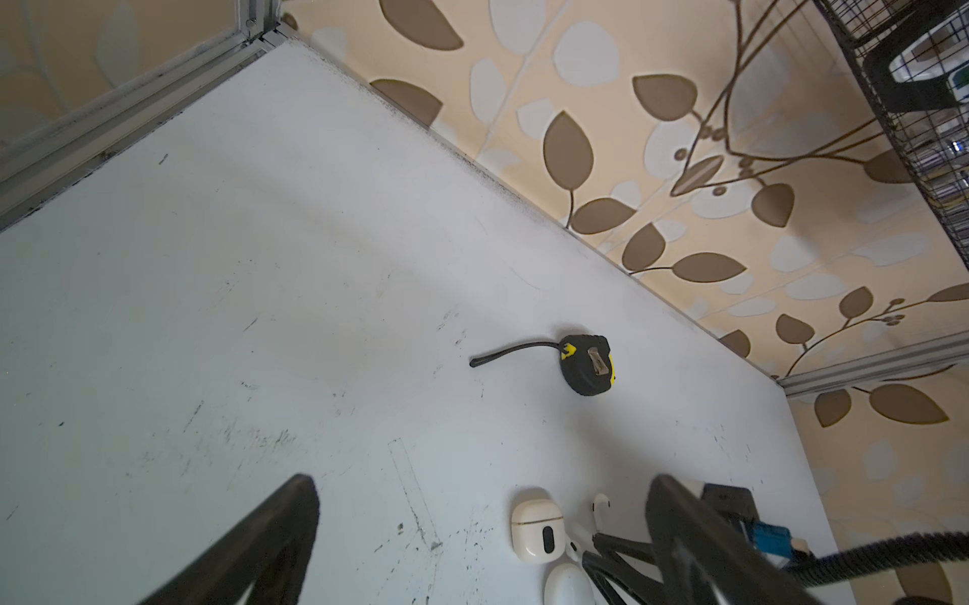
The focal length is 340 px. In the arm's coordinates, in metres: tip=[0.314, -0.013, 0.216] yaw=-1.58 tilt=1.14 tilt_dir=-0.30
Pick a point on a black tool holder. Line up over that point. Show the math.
Black tool holder: at (876, 28)
Where the gripper would land: (326, 529)
Offset right in the image ~ 0.234 m
Offset up in the image ~ 0.275 m
Image right, in the arm's axes = (cos(yaw), sin(yaw)) = (cos(-1.58), sin(-1.58)) = (-0.009, -1.000)
Image up, in the arm's axes = (-sin(yaw), cos(yaw)) = (1.000, -0.009)
Move = offset right * image right + offset up * image up = 0.234 * (-0.009, -1.000) + 0.275 * (1.000, -0.009) = (0.273, -0.236) m
Target = tip + move = (0.314, -0.013) + (0.273, -0.236) = (0.587, -0.249) m
Distance to move = sqrt(0.273**2 + (-0.236)**2) = 0.361 m
Lined up before the move (within 0.02 m)? 0.361 >= 0.02, so no
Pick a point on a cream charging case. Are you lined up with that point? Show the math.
Cream charging case: at (540, 538)
Where the gripper would land: (326, 529)
Offset right in the image ~ 0.174 m
Offset up in the image ~ -0.005 m
Image right, in the arm's axes = (cos(yaw), sin(yaw)) = (cos(-1.58), sin(-1.58)) = (-0.009, -1.000)
Image up, in the arm's axes = (-sin(yaw), cos(yaw)) = (1.000, -0.009)
Move = offset right * image right + offset up * image up = 0.174 * (-0.009, -1.000) + (-0.005) * (1.000, -0.009) = (-0.007, -0.174) m
Target = tip + move = (0.314, -0.013) + (-0.007, -0.174) = (0.307, -0.187) m
Distance to move = sqrt((-0.007)**2 + (-0.174)**2) = 0.174 m
Lined up (within 0.02 m)? 0.174 >= 0.02, so no
